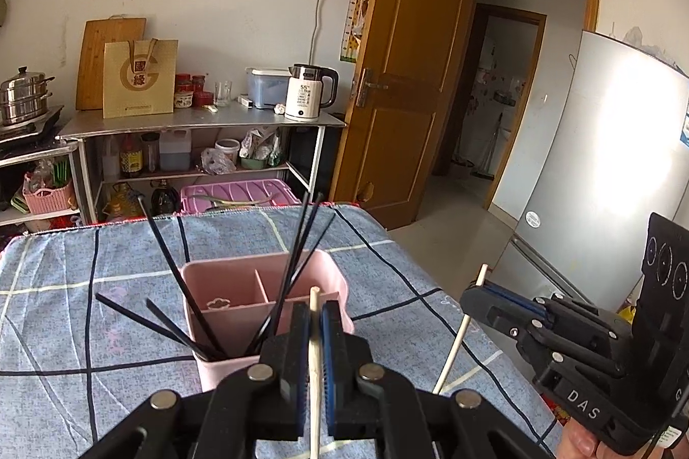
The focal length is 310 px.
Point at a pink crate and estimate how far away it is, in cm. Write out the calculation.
Pixel: (257, 188)
Edges: (180, 200), (290, 190)
Span in the image = √((290 − 180)² + (200 − 190)²) = 110 px
Real span ≈ 53.6 cm
Depth = focal length × real span / span in the image = 310 × 53.6 / 110 = 151.1 cm
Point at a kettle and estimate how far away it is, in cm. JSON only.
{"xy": [305, 90], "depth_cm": 117.2}
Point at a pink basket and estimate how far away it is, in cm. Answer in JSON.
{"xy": [45, 200], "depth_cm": 86.2}
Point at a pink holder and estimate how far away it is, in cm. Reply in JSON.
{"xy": [234, 292], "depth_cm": 30.9}
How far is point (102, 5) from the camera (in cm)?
89.5
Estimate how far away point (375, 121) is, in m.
1.436
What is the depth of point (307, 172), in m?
1.517
